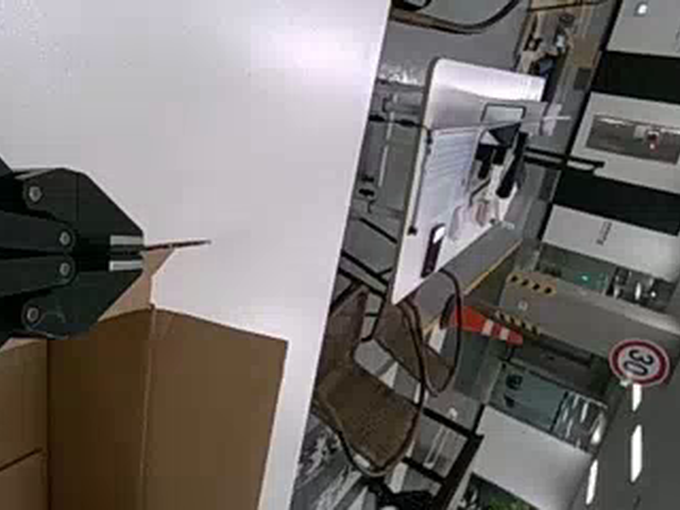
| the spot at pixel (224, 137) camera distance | 15.0 in |
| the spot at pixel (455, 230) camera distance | 56.1 in |
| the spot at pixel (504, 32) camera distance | 149.9 in |
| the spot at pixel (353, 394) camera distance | 70.9 in |
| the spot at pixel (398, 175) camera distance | 110.1 in |
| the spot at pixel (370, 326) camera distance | 116.6 in |
